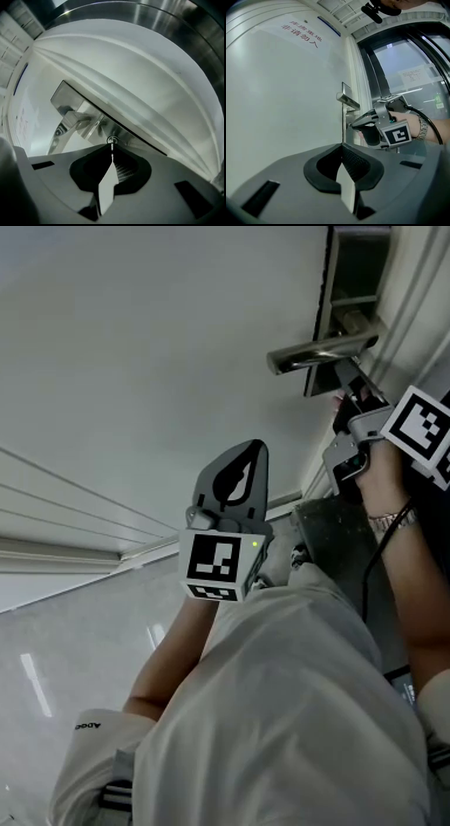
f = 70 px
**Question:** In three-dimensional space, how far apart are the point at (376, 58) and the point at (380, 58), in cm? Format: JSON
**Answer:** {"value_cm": 4.8}

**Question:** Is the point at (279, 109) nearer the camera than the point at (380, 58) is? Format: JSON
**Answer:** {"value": true}

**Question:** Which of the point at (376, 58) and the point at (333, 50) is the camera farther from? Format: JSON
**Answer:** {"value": "point at (376, 58)"}

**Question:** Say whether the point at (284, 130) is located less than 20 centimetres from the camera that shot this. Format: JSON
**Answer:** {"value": true}

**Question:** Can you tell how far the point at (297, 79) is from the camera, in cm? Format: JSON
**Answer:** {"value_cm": 14.6}

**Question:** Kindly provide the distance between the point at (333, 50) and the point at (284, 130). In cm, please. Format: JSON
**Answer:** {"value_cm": 42.5}

